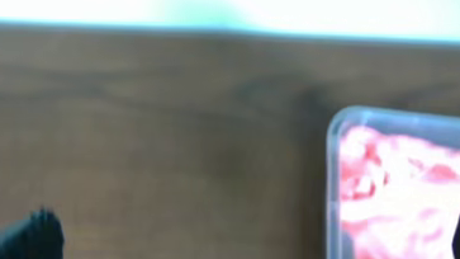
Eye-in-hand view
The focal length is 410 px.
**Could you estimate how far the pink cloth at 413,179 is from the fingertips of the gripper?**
I estimate 29.7 cm.

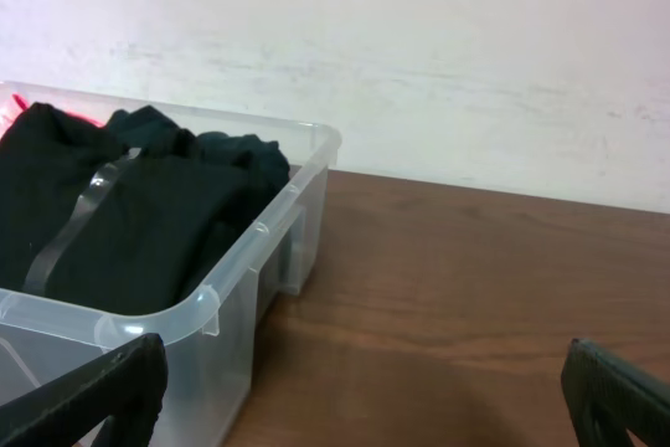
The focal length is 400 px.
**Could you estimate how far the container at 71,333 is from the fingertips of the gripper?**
I estimate 12.0 cm.

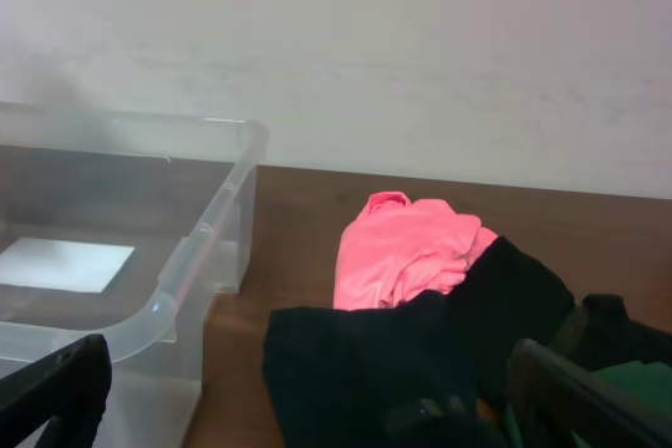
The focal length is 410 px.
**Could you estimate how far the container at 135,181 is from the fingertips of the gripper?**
I estimate 35.5 cm.

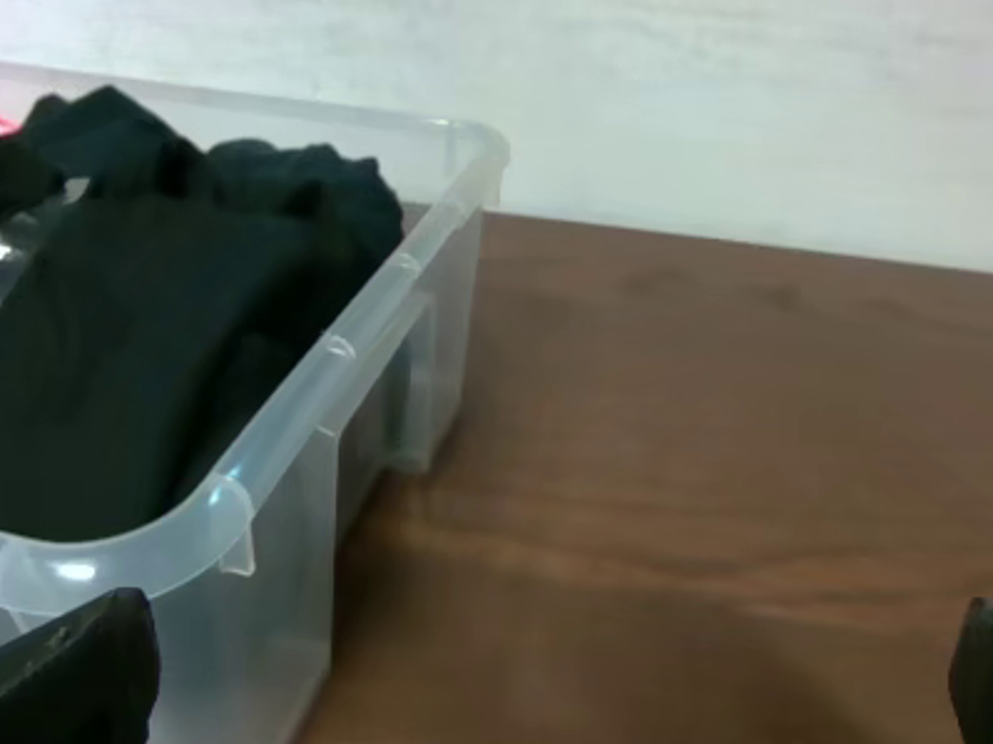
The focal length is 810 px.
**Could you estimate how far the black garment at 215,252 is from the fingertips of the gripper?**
I estimate 18.2 cm.

